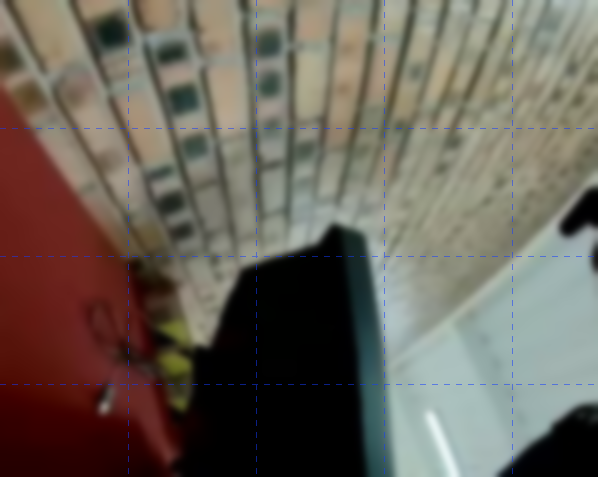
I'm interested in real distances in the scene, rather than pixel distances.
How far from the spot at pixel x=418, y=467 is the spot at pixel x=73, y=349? 5051 mm
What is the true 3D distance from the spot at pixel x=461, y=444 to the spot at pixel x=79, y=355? 3843 mm
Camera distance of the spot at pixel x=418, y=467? 3664 mm
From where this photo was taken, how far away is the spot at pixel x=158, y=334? 579 mm
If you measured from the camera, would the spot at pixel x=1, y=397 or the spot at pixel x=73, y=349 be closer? the spot at pixel x=1, y=397
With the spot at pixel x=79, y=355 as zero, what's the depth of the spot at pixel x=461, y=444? 2539 mm
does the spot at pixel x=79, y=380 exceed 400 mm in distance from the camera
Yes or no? no
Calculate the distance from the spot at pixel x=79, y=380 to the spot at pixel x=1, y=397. 114 mm
